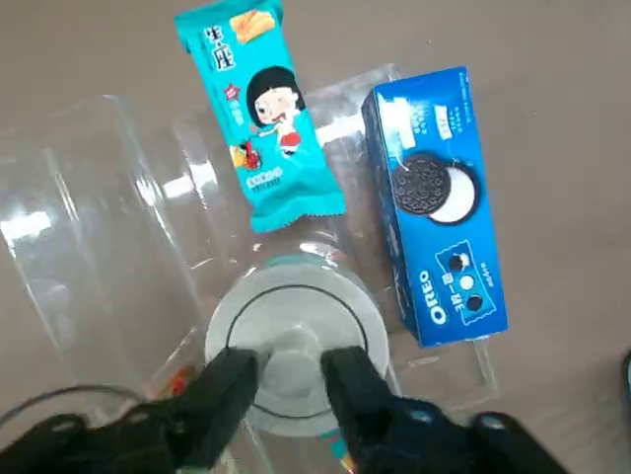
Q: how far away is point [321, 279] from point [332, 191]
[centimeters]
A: 6.8 centimeters.
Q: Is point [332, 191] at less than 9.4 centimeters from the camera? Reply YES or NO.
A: NO.
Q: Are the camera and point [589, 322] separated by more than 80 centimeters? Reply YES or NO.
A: NO.
